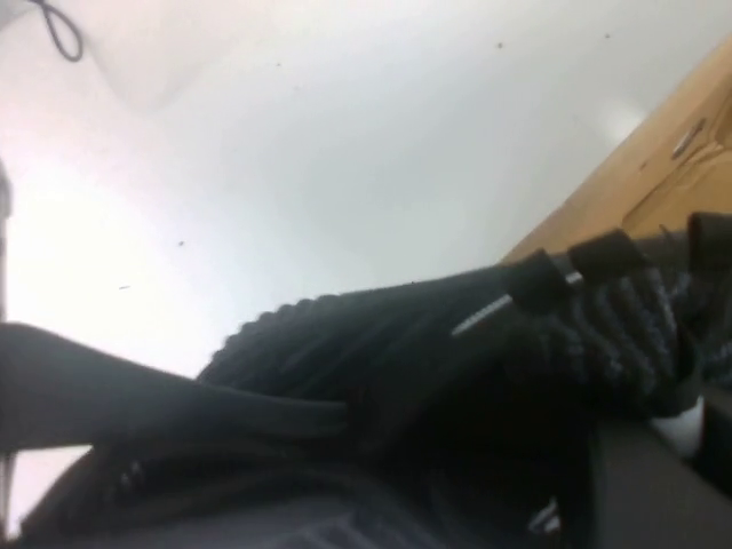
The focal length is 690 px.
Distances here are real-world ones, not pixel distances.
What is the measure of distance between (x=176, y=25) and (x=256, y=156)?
0.149 m

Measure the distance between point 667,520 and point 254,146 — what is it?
47.9 cm

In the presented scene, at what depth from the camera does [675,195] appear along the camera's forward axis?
436 millimetres

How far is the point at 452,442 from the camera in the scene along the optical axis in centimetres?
14.8

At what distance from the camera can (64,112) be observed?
56.4 cm

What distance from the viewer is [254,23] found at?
55.7 cm

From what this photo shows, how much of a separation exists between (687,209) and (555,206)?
0.259 ft

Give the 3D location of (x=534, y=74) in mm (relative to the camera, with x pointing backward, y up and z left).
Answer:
(-494, 148, -127)

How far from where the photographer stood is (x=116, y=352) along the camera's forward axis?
484 millimetres

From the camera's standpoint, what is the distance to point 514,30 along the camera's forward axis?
50.9cm

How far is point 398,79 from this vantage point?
0.514 meters

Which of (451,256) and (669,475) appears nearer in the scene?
(669,475)

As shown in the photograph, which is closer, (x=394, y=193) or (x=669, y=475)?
(x=669, y=475)

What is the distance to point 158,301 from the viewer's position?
49.2 cm

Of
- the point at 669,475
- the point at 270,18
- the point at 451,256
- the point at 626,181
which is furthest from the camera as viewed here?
the point at 270,18

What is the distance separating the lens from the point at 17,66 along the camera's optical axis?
59.1cm

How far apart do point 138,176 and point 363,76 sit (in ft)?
0.615

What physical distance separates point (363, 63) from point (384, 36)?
2.8cm

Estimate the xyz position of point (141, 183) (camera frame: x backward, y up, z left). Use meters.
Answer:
(-0.528, 0.075, 0.164)

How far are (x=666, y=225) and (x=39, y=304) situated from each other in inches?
17.15

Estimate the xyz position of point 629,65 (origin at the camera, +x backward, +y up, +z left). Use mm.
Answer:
(-482, 150, -190)

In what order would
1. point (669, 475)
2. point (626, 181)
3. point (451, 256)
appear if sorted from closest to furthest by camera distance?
point (669, 475) < point (626, 181) < point (451, 256)

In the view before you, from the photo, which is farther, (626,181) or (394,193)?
(394,193)
